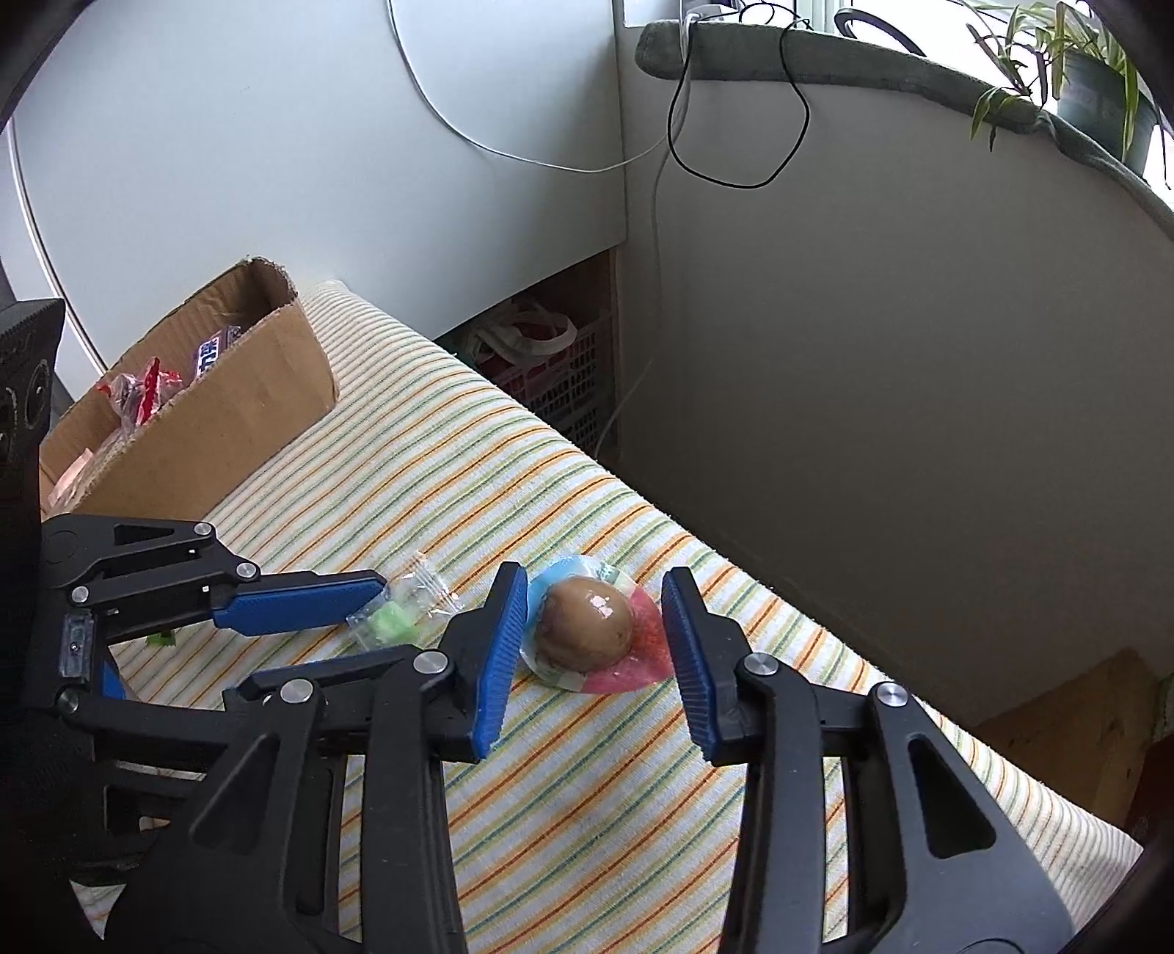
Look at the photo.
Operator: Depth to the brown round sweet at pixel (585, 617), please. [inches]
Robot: Estimated at 4 in.
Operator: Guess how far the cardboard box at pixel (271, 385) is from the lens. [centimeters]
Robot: 16 cm.
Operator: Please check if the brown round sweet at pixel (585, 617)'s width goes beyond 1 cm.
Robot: yep
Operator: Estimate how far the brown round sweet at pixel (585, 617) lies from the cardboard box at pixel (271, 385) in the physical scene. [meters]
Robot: Somewhere around 0.17 m.
